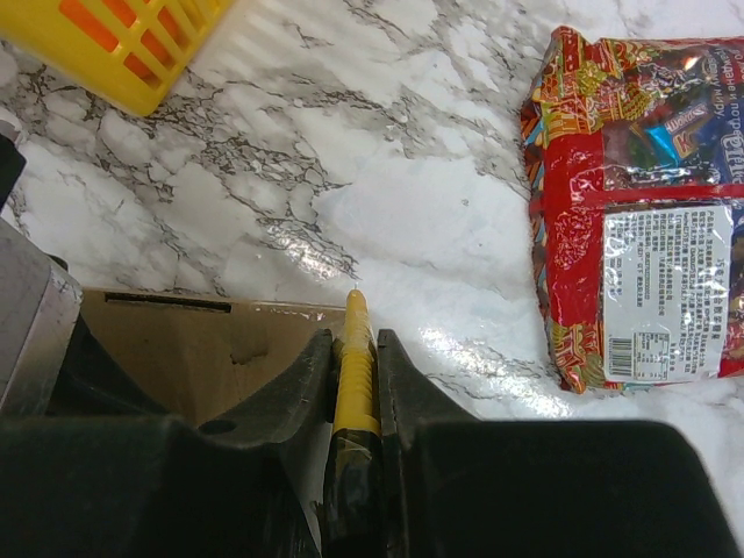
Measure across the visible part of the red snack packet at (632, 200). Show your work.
Real size ~ 19.7 cm
Opposite edges: (632, 41), (632, 386)
Apparent size = 386 - 41 = 345 px
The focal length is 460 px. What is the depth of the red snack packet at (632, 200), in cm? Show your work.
Depth = focal length * real size / apparent size = 460 * 19.7 / 345 = 26.3 cm
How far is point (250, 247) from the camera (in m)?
0.278
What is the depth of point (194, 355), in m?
0.214
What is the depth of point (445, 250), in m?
0.281
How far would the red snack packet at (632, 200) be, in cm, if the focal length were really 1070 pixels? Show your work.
Depth = focal length * real size / apparent size = 1070 * 19.7 / 345 = 61.1 cm
